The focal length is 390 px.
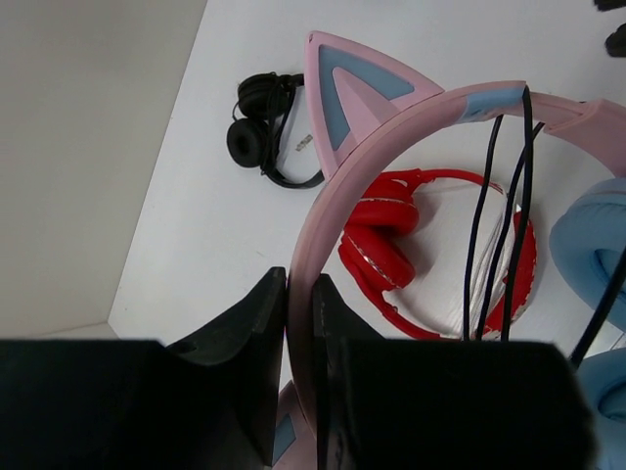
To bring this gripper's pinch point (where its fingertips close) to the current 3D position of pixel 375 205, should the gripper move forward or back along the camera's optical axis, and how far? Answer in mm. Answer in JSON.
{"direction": "forward", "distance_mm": 234}

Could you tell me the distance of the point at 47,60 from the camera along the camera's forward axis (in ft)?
1.715

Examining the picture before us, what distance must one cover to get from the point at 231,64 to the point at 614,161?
573 millimetres

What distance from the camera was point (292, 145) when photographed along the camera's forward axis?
21.22 inches

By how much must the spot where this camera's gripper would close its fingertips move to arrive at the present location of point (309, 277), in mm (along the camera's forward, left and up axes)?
(-19, -5, 3)

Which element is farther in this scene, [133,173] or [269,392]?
[133,173]

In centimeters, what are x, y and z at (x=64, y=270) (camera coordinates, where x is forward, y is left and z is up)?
(69.9, 45.8, -5.9)

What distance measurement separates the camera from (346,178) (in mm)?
130

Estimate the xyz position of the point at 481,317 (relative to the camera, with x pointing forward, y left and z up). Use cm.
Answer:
(38.5, -17.0, -8.0)

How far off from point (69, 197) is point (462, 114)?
2.243 ft

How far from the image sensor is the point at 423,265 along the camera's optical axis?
0.433 metres

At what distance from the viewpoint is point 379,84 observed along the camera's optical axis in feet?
0.450

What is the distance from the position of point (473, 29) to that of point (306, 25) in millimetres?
228

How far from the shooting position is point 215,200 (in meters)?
0.632

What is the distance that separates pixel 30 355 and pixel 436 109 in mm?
134

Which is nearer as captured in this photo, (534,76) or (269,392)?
(269,392)

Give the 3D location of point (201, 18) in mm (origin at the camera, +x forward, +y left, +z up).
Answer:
(647, 191, 374)

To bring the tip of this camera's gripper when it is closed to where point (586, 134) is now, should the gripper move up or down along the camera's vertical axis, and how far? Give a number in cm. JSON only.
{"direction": "up", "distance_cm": 5.8}

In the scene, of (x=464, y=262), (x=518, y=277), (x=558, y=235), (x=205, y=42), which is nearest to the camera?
(x=558, y=235)

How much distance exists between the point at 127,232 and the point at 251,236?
0.323m

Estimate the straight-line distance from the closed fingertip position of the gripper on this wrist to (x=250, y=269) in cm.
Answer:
44.7

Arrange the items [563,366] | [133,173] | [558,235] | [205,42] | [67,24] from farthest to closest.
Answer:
[133,173]
[205,42]
[67,24]
[558,235]
[563,366]

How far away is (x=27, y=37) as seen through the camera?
1.625 feet

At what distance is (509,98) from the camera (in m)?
0.138

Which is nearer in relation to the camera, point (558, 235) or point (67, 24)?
point (558, 235)

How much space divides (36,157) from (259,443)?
2.148 feet

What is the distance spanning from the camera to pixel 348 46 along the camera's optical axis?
13.5cm
